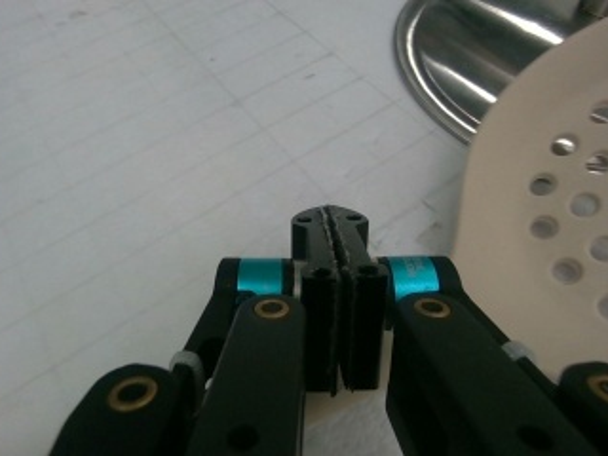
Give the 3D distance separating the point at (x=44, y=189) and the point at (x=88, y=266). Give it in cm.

I get 4.0 cm.

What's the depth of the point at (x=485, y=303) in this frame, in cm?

Around 10.1 cm.

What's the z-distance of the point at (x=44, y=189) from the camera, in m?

It's roughly 0.144 m from the lens.

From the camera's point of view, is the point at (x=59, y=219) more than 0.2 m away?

nope

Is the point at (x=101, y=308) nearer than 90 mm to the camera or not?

nope

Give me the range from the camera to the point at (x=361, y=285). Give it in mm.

The depth is 74 mm.

